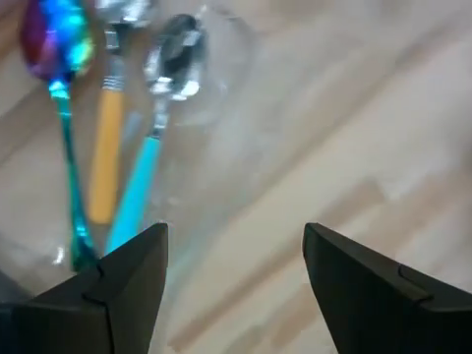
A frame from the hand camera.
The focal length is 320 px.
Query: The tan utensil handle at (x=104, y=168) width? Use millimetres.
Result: 17 mm
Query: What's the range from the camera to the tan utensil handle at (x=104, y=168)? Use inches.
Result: 8.7 in
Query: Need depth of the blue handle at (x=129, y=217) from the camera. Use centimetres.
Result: 23.3 cm
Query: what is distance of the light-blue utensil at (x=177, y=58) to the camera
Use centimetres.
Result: 22.0 cm
